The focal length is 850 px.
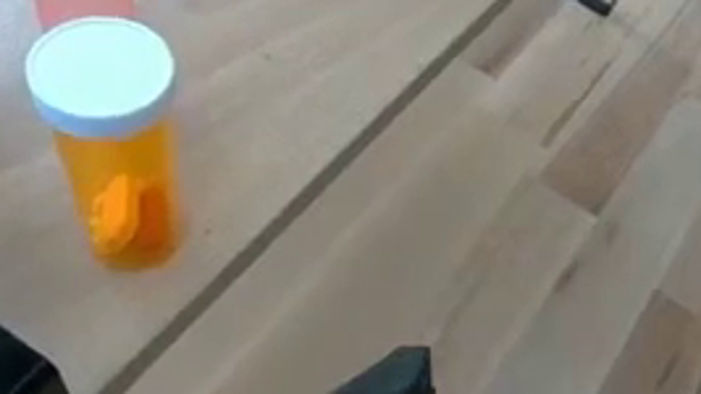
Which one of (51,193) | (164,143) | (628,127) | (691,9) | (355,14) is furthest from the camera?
(691,9)

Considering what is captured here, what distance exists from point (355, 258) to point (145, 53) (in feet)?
0.757

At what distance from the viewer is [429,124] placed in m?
0.450

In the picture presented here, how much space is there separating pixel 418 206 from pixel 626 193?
4.46 inches

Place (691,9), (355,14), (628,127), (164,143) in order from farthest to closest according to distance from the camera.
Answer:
(691,9), (628,127), (355,14), (164,143)

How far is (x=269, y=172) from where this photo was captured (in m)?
0.244

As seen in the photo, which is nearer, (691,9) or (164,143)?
(164,143)

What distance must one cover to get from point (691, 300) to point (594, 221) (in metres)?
0.064

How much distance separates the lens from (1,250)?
22.4 cm

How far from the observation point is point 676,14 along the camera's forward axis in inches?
20.61

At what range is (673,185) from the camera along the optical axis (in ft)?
1.457

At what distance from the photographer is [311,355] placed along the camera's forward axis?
1.224 ft

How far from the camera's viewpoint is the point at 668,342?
15.29 inches

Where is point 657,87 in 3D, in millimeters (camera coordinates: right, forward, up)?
(181, 484, 66)

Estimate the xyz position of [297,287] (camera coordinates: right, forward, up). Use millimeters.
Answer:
(-22, 391, -41)

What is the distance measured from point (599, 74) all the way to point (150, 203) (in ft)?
1.138

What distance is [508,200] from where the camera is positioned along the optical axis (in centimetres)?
42.7

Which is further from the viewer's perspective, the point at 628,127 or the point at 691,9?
the point at 691,9

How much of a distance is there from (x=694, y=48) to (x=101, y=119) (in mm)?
429

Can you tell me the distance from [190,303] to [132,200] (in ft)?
0.108

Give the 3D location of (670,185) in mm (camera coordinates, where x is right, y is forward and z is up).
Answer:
(174, 444, 7)

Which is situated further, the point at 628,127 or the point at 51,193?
the point at 628,127

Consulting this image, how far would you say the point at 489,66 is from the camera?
0.478 m
